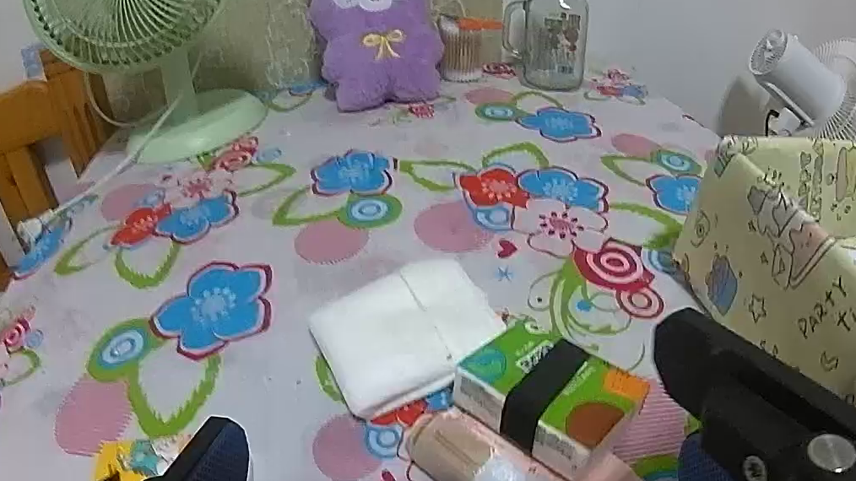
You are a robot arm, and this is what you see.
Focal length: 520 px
On a crowded shelf, which would be easier to squeeze into a gap, the purple plush toy or the white cloth at pixel <391, 341>?
the white cloth
Which half of the photo could you skip when looking for the part of the floral cloth at pixel <170, 299>, left or right?
right
Is the arm more likely to bump nearby things while moving the purple plush toy than while moving the white cloth at pixel <391, 341>?
yes
